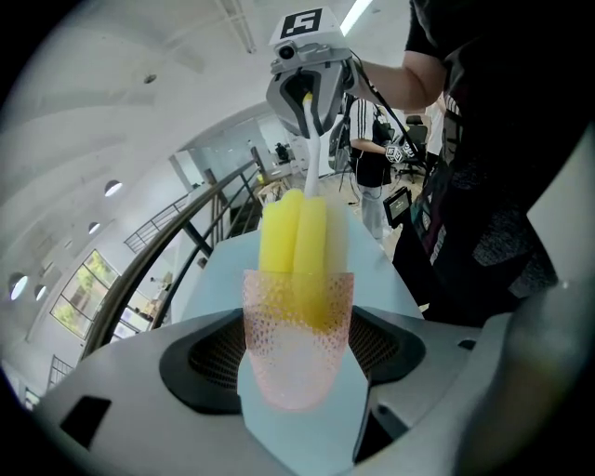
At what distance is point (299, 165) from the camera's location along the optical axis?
4.288 meters

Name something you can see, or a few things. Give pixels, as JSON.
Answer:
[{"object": "clear pink dotted cup", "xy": [296, 345]}]

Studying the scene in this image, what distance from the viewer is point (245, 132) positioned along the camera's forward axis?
12.259 ft

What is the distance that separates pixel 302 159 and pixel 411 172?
3.024 m

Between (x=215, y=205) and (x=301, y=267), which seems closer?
(x=301, y=267)

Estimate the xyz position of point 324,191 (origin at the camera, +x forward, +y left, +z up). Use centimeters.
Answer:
(302.4, -63.0, 107.2)

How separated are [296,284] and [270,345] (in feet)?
0.129

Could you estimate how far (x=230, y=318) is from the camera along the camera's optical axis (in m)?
0.062

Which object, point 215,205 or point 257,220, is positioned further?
point 215,205

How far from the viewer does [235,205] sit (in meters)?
3.958

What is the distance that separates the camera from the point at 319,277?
2.87 inches

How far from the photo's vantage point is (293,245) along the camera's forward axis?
7.7 centimetres

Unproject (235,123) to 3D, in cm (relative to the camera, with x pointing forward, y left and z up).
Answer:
(323.3, 178.7, 339.1)

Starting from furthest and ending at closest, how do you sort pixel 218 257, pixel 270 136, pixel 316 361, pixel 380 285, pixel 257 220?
1. pixel 270 136
2. pixel 257 220
3. pixel 218 257
4. pixel 380 285
5. pixel 316 361

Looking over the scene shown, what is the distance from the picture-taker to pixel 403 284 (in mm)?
326

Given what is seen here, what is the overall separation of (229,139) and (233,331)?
5.385 m

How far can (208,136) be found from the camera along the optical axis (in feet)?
10.604

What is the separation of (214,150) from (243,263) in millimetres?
5106
